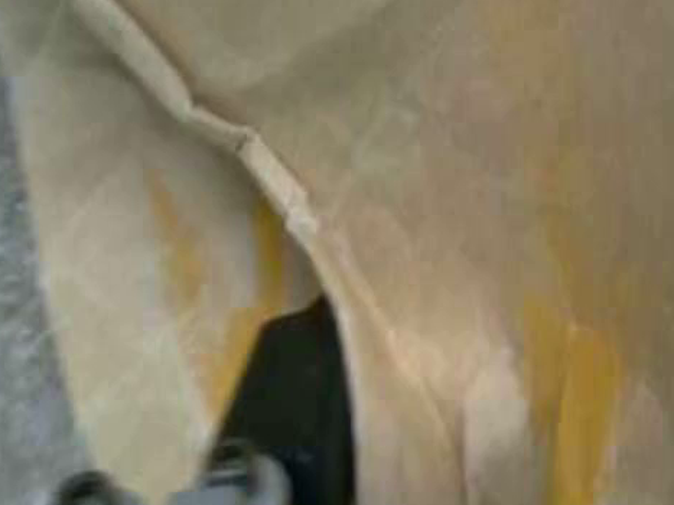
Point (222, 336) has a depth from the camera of 133 mm.
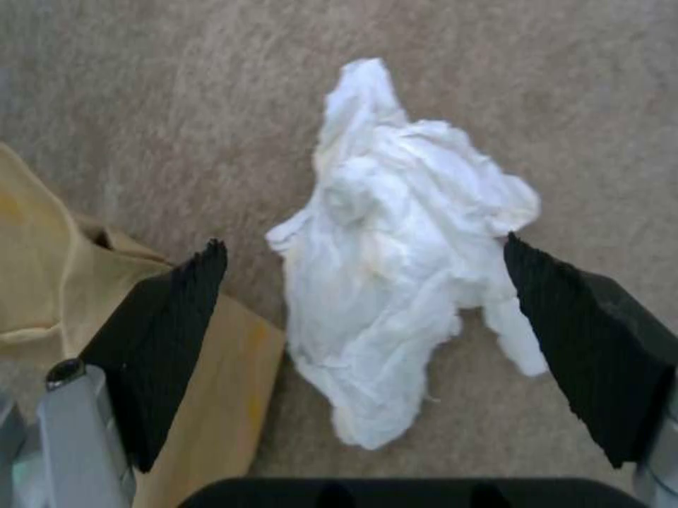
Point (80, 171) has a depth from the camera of 220 mm.
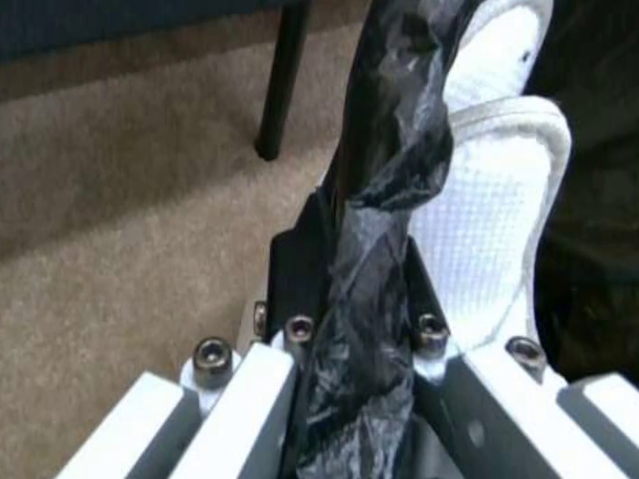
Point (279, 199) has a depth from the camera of 470 mm.
